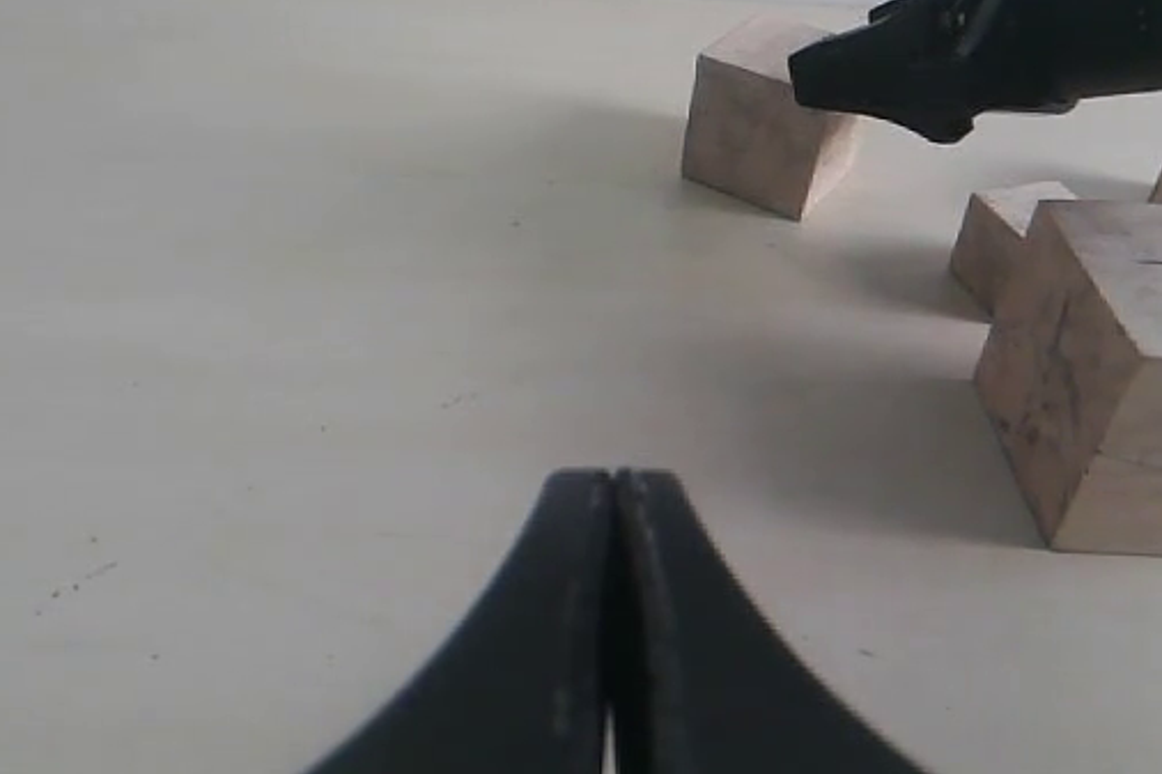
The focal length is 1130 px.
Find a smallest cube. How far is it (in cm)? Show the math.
Location: (995, 221)
Endpoints: (961, 284), (1031, 185)
Span in pixels = √((1031 − 961)² + (284 − 185)²) = 121 px
Actual span ≈ 4.6 cm
Depth = focal length × actual span ÷ span in pixels = 1130 × 4.6 ÷ 121 = 43.0 cm
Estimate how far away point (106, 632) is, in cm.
29.8
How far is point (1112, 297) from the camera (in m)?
0.305
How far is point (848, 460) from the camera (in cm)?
36.4
